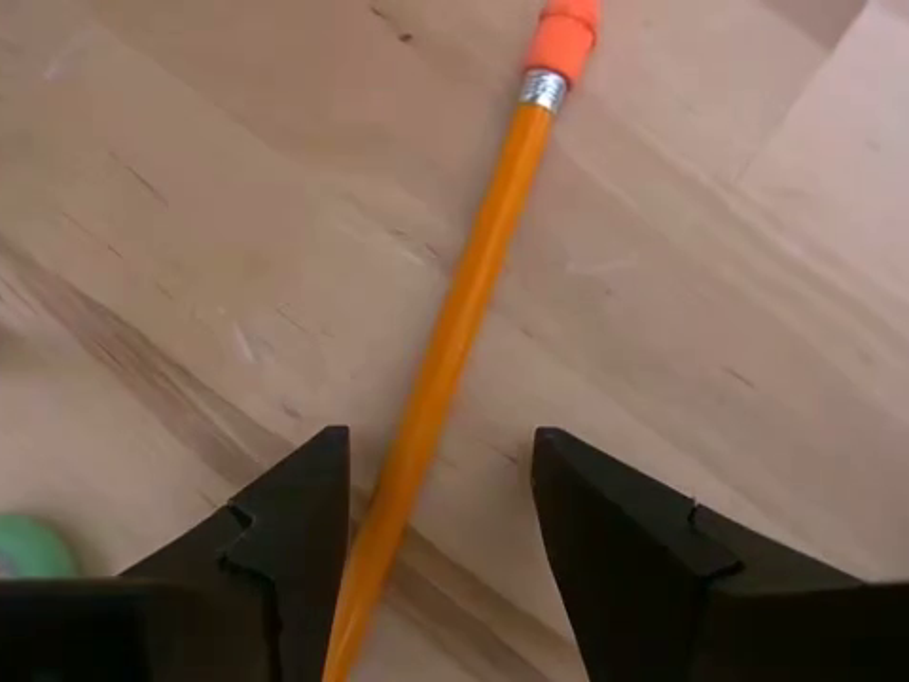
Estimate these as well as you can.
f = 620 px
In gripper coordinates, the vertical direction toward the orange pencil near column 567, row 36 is up.
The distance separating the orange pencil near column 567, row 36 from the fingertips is 84 mm.
